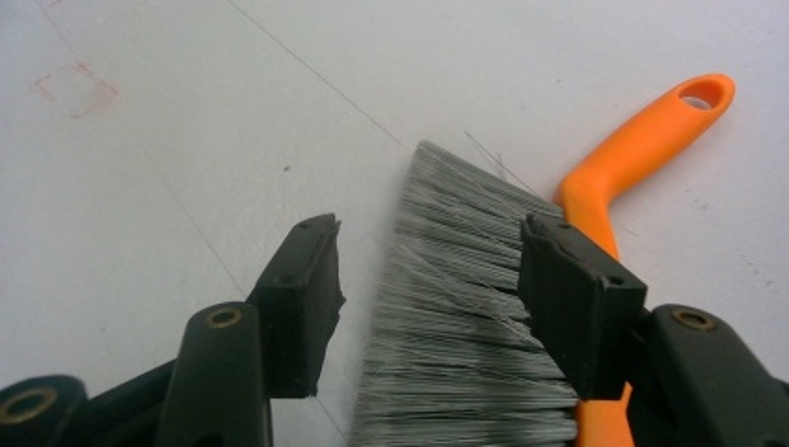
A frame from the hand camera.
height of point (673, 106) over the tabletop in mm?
15 mm

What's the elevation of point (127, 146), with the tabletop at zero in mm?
0 mm

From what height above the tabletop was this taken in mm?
140 mm

